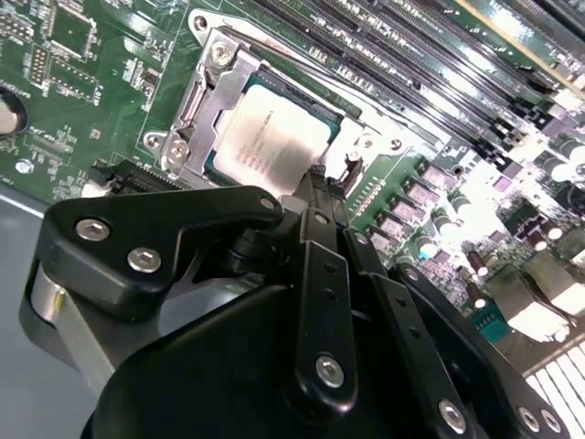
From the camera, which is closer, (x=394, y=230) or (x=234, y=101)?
(x=234, y=101)

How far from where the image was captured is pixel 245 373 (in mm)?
63

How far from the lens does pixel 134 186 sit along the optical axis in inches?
6.78

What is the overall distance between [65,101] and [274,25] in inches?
3.92

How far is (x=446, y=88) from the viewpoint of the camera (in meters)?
0.14

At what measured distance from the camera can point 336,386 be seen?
6.1 centimetres

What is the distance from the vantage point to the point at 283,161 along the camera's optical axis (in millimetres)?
159

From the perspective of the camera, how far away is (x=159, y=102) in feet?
0.52

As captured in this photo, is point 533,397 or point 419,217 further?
point 419,217

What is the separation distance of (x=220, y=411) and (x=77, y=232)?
42 mm

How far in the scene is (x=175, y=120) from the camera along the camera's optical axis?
0.510 ft

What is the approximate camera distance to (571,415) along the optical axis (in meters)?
0.15

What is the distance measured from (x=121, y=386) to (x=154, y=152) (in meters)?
0.13

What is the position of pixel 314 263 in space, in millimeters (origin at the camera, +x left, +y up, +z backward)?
(-6, -11, -90)

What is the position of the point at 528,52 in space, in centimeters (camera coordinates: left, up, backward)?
(-9.0, 6.3, -13.6)

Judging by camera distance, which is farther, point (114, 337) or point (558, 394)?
point (558, 394)

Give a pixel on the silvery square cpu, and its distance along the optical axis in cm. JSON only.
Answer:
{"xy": [270, 136], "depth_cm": 15.3}

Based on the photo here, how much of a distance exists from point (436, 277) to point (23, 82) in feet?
0.72
